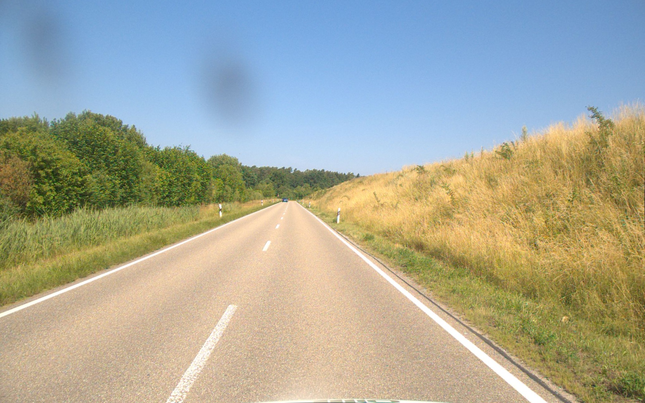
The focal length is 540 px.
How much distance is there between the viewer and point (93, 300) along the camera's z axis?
816cm

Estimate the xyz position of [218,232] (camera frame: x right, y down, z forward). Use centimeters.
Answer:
(-472, 140, 2351)

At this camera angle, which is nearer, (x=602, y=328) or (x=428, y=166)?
(x=602, y=328)

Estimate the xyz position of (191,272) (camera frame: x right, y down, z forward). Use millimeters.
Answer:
(-2787, 1447, 11082)

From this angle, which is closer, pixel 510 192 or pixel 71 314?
pixel 71 314

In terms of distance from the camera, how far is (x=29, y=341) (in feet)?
19.0

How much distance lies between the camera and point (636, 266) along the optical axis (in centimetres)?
750

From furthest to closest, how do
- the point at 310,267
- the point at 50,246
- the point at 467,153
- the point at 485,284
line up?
the point at 467,153 → the point at 50,246 → the point at 310,267 → the point at 485,284

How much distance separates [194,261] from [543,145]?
14.9m

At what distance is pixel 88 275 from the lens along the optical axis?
10403 mm

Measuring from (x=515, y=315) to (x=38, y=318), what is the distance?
20.1ft

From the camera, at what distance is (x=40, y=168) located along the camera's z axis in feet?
85.1

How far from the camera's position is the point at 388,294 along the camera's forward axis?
8980 mm

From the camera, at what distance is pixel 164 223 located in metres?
25.4

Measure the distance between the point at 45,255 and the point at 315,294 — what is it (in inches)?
339

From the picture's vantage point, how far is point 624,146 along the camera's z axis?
51.2ft

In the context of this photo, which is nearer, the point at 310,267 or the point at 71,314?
the point at 71,314

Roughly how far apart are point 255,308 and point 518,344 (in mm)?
3552

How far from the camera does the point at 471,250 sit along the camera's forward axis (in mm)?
12821

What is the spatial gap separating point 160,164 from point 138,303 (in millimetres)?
45558

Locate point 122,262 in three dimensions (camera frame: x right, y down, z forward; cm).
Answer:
(-470, 139, 1240)

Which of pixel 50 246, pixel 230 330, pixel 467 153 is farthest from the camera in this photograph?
pixel 467 153

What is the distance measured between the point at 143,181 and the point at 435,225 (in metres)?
30.3
